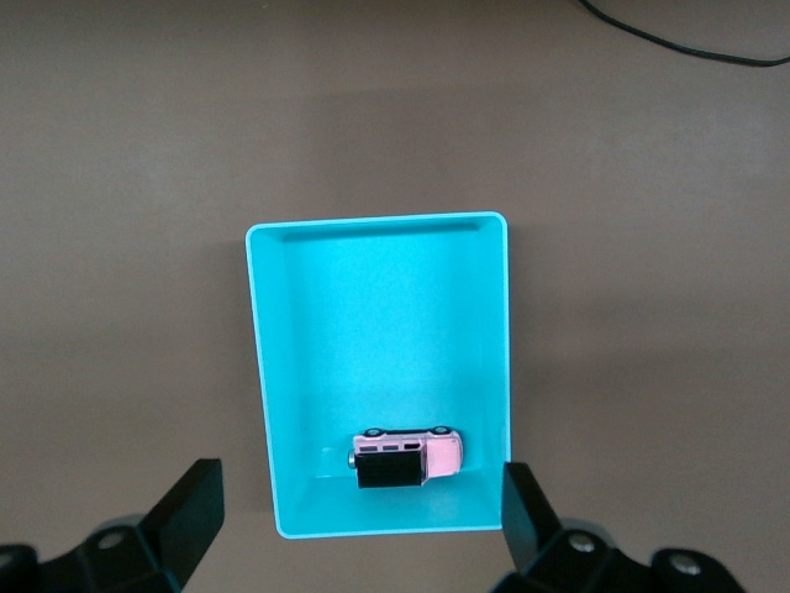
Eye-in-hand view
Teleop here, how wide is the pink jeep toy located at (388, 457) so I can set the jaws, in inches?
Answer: 2.3 in
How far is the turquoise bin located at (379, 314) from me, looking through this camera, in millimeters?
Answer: 539 mm
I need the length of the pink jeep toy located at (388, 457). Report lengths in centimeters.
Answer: 12.7 cm
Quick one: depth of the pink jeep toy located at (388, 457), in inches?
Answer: 20.4 in
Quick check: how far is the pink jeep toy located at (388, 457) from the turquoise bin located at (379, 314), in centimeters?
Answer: 15.7 cm
